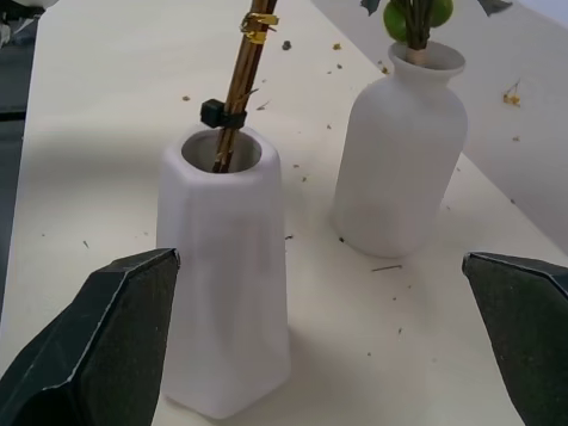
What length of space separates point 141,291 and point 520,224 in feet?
1.242

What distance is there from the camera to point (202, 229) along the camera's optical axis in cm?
17.1

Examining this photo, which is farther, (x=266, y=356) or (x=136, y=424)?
(x=266, y=356)

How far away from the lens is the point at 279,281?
0.207 m

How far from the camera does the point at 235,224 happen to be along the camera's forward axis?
17.3cm

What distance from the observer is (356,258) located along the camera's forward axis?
34.0cm

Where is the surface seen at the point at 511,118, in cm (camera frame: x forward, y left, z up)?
(51.4, -25.0, 10.4)

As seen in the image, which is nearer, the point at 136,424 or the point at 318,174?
the point at 136,424

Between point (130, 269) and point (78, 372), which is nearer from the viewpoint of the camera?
point (78, 372)

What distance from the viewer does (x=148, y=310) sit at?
8.2cm

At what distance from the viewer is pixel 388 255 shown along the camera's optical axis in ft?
1.088

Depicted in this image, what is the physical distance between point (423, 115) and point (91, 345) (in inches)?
9.74

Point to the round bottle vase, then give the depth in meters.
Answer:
(401, 153), 0.281 meters

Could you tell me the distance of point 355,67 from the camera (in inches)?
22.57

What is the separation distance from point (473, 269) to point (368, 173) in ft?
0.650

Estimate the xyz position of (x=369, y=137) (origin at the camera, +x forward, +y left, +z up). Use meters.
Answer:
(0.286, -0.052, 0.046)

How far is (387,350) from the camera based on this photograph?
0.287 metres

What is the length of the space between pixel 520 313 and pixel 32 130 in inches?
17.44
